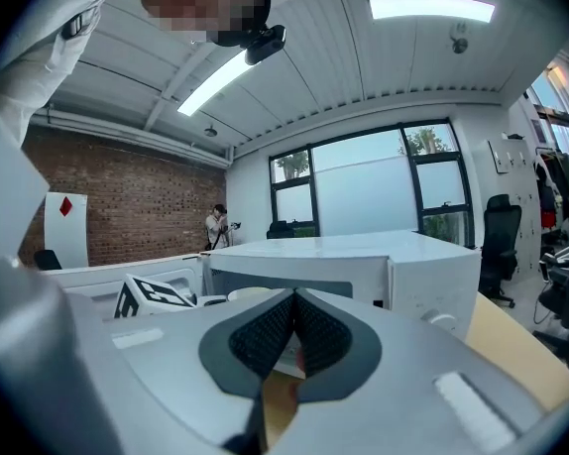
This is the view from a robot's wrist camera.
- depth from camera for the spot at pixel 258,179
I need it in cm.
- approximately 296.5 centimetres
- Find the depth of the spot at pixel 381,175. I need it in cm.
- approximately 194.9 centimetres
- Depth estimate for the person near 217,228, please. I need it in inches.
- approximately 94.6 inches
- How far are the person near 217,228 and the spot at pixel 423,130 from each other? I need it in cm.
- approximately 372.0 centimetres
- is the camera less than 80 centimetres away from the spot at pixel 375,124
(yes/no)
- no
